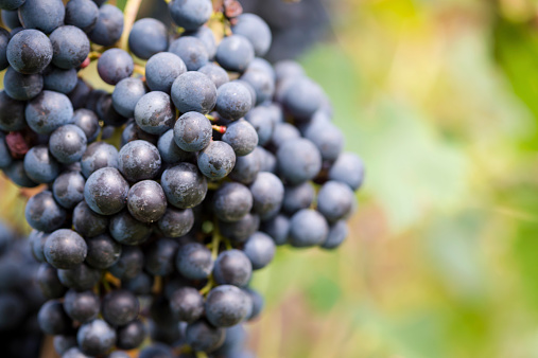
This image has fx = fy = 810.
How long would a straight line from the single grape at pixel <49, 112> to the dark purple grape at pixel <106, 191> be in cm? I get 3.4 cm.
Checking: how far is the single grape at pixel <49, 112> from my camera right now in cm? 25.6 cm or so.
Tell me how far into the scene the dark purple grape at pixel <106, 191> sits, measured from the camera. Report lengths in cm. That's 24.5 cm.
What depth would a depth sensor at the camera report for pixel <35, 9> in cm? Close to 24.8 cm.
